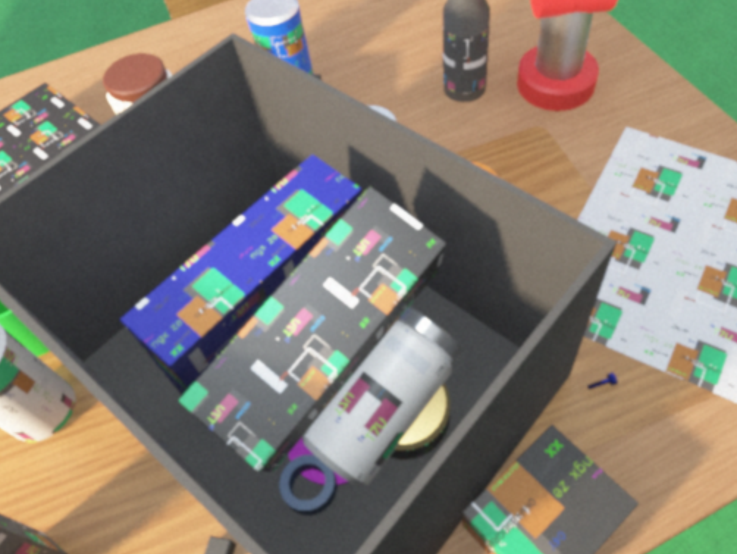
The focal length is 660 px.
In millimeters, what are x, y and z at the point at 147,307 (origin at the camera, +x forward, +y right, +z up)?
(507, -167, -23)

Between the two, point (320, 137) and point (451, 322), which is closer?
point (320, 137)

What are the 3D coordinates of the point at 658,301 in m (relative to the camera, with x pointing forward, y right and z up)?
(0.661, 0.296, -0.025)

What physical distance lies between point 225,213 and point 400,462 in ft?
1.09

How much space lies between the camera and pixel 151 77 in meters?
0.71

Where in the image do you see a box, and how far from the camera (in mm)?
(548, 516), 518 mm

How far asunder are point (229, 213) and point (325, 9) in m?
0.42

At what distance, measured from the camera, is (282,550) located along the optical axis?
569 millimetres

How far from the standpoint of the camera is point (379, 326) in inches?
18.94

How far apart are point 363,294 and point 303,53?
47.9cm

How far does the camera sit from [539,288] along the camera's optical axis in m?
0.55

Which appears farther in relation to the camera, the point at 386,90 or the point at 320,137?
the point at 386,90

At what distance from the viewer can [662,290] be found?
0.67 m

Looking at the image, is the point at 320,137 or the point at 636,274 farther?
the point at 636,274

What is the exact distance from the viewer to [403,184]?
58.2 cm

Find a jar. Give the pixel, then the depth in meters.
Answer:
[383, 398], 0.516 meters

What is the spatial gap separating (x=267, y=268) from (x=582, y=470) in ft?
0.99

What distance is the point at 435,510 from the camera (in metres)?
0.44

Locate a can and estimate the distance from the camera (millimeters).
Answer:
(279,27), 793 millimeters

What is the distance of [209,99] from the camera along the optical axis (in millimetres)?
630
